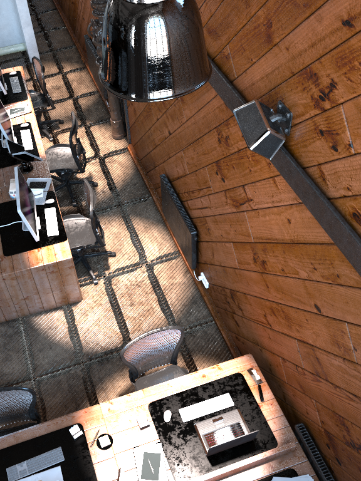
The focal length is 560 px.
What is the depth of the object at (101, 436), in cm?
437.4
